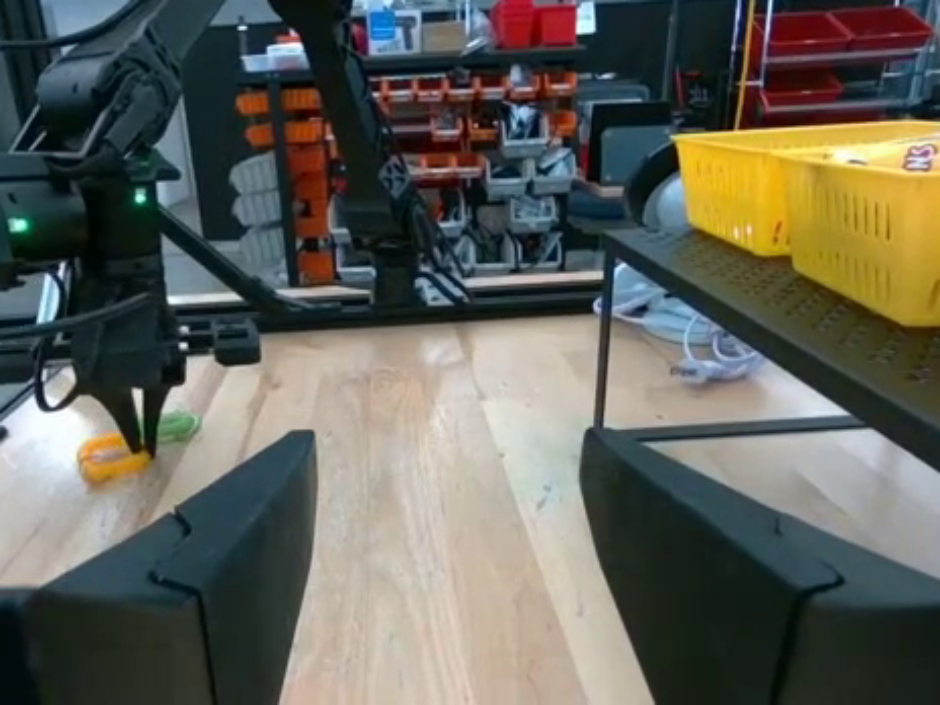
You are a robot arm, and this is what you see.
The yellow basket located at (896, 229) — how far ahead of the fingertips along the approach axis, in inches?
5.2 inches
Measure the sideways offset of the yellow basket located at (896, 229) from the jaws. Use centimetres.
right by 17.1 centimetres
